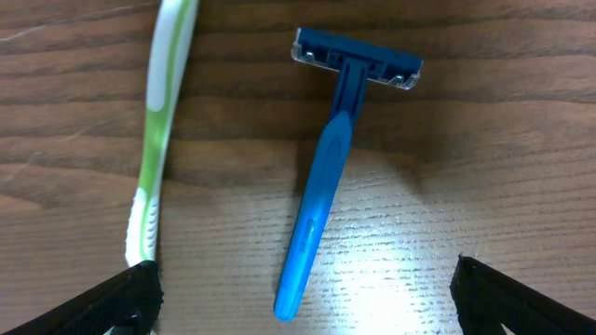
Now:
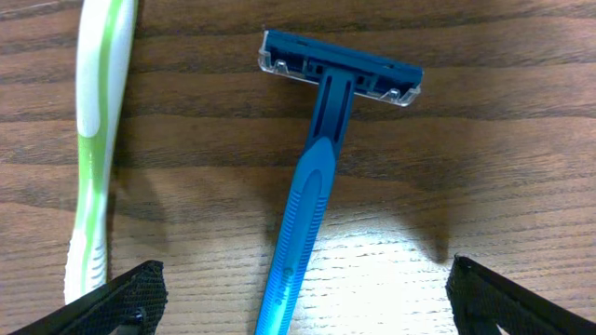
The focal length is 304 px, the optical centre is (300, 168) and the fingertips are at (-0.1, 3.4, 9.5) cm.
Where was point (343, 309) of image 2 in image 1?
[354, 266]
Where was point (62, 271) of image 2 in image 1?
[122, 229]
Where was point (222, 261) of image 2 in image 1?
[253, 221]
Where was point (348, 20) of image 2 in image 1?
[364, 21]
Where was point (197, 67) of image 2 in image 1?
[241, 58]
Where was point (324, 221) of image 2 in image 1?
[340, 186]
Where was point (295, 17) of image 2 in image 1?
[321, 18]
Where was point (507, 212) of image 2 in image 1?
[495, 181]
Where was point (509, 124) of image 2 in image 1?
[494, 106]
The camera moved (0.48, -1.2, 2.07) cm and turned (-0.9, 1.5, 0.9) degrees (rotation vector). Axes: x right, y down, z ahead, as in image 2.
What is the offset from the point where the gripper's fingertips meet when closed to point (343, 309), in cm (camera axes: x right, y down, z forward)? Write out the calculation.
In image 1: (354, 266)
Lens distortion: small
Without the rotation = (354, 266) rotated by (0.9, -1.5, -0.9) degrees = (347, 260)
Parallax in y = 260 - 309 = -49 px
Pixels from centre = 260 - 168 = 92 px
Depth = (focal length · move down - pixels from centre · move ahead) / parallax = (304 · (-1.2) - 92 · 2.07) / (-49) = (-364.8 - 190.44) / (-49) = -555.24 / (-49) = 11.3 cm
Right of the camera = (x - centre x) · depth / focal length = (343 - 300) · 11.3 / 304 = 1.6 cm
Down from the camera = (y - centre y) · depth / focal length = (309 - 168) · 11.3 / 304 = 5.2 cm
Offset = (right, down, depth) - fingertips = (1.6, 5.2, 11.3) - (-0.1, 3.4, 9.5) = (1.7, 1.8, 1.8) cm
Would the fingertips close on that exact spot? no
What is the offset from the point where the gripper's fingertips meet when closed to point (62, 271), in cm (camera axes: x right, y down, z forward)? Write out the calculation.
In image 1: (122, 229)
Lens distortion: small
Without the rotation = (122, 229) rotated by (0.9, -1.5, -0.9) degrees = (113, 228)
Parallax in x = 113 - 62 = 51 px
Pixels from centre = 113 - 300 = -187 px
Depth = (focal length · move right - pixels from centre · move ahead) / parallax = (304 · 0.48 - (-187) · 2.07) / 51 = (145.92 - (-387.09)) / 51 = 533.01 / 51 = 10.5 cm
Right of the camera ≈ -8.4 cm
Down from the camera ≈ 3.6 cm
Offset = (right, down, depth) - fingertips = (-8.4, 3.6, 10.5) - (-0.1, 3.4, 9.5) = (-8.3, 0.2, 1.0) cm
Would the fingertips close on that exact spot? no
